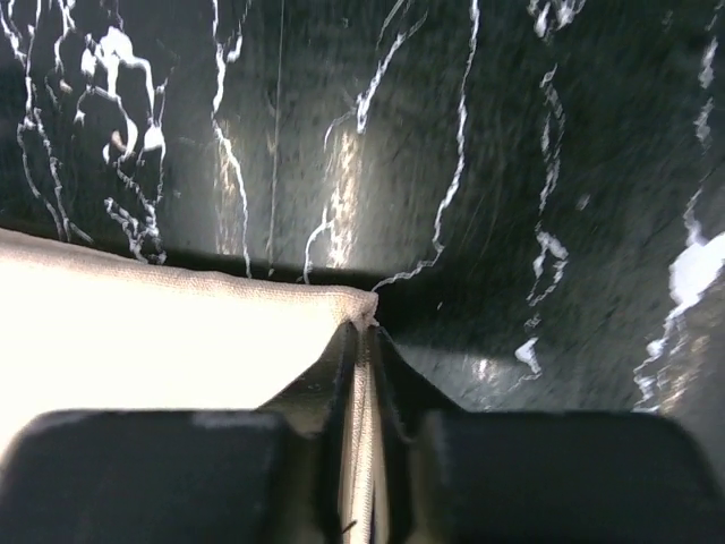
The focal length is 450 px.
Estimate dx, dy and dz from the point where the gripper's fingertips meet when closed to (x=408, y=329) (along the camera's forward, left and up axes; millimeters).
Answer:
(0, -16, 2)

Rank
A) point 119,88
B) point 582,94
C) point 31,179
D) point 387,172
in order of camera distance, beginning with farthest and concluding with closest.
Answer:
1. point 31,179
2. point 119,88
3. point 387,172
4. point 582,94

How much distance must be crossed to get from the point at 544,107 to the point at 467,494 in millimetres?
109

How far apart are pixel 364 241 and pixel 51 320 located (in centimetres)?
15.3

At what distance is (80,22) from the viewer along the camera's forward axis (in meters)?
0.149

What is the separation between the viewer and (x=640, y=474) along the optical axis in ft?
0.102

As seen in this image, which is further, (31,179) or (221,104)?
(31,179)

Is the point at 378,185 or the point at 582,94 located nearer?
the point at 582,94

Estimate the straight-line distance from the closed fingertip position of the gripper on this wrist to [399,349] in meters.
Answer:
0.015

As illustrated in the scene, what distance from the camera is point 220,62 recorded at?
0.138 meters

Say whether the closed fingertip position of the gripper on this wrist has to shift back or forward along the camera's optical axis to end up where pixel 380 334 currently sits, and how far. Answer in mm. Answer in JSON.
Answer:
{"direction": "back", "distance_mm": 19}

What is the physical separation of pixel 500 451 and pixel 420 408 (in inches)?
1.90

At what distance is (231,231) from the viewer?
0.159m

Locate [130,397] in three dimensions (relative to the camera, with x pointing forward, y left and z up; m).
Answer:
(0.200, 0.108, -0.055)

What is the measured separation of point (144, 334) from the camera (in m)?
0.182

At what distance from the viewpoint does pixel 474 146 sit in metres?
0.122

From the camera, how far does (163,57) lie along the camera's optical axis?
143mm

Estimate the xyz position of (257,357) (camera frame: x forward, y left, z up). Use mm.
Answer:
(170, 42, -31)

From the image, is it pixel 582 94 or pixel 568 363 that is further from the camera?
pixel 568 363

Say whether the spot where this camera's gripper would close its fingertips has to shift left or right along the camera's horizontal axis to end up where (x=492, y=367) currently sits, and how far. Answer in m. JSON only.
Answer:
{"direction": "right", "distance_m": 0.043}

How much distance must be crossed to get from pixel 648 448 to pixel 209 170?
15.1 cm

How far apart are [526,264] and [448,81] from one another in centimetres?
5.6

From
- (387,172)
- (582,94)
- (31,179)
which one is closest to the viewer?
(582,94)

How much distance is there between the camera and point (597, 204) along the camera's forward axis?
117 mm

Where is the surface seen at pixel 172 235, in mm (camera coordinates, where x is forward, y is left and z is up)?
(169, 74, 16)

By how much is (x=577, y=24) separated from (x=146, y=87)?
0.133 meters

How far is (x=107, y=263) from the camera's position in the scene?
0.180 metres
